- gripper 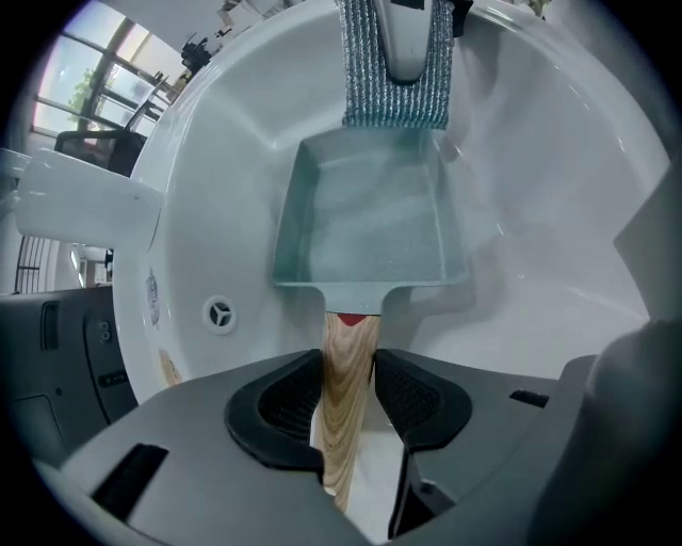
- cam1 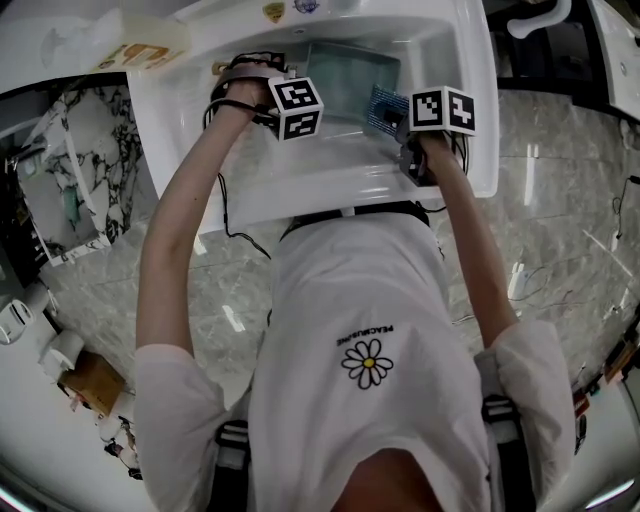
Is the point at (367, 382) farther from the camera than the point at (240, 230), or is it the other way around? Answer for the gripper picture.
point at (240, 230)
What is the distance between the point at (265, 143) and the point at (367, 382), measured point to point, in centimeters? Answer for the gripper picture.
31.1
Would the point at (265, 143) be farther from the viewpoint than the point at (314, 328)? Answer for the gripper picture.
yes
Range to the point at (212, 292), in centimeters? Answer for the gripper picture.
9.4
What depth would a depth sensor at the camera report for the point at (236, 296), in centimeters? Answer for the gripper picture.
10.9
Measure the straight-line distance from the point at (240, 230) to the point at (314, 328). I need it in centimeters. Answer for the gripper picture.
11.8
